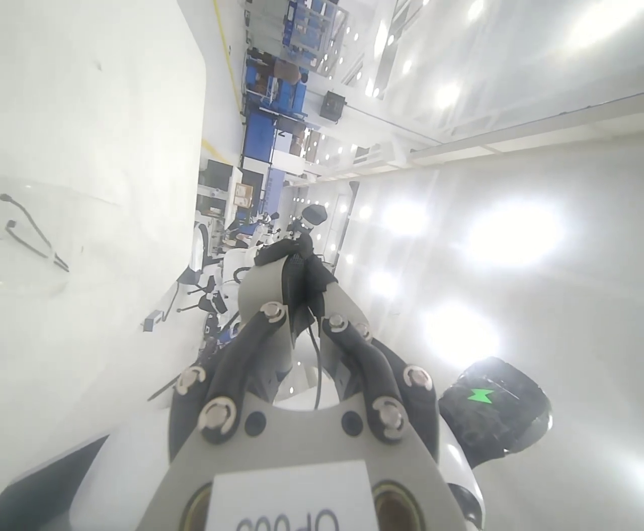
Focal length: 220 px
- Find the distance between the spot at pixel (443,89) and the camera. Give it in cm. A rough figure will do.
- Approximately 382 cm
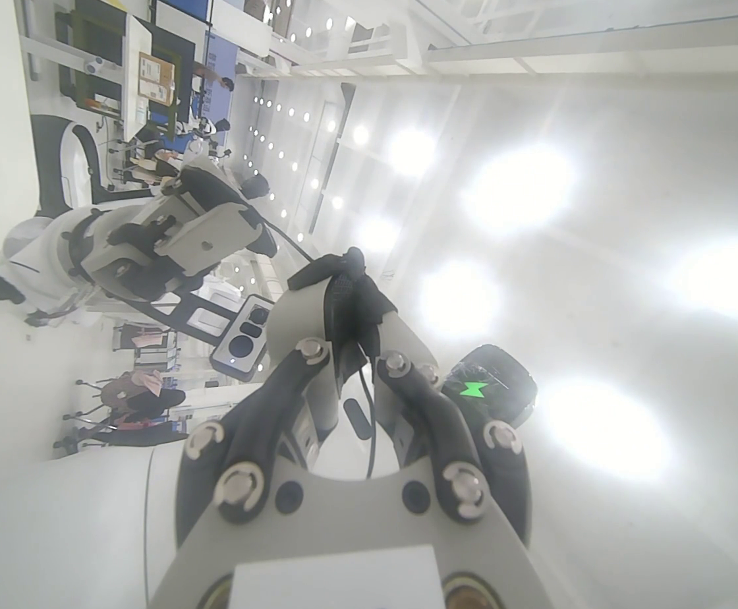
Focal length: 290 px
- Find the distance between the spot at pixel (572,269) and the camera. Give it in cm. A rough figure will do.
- Approximately 224 cm
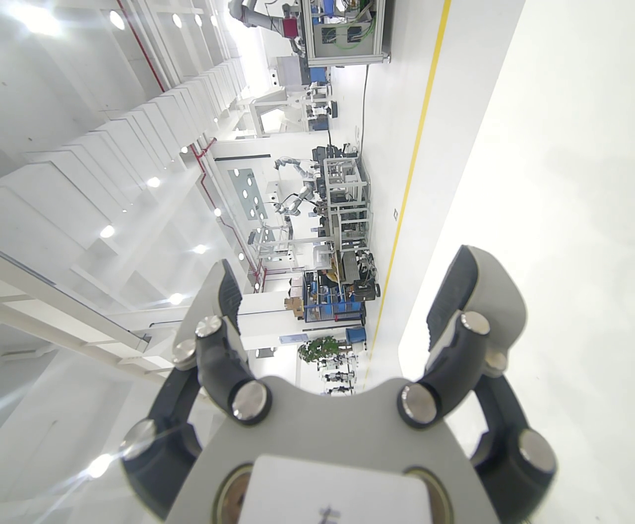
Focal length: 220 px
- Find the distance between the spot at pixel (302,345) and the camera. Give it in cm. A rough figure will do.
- Approximately 586 cm
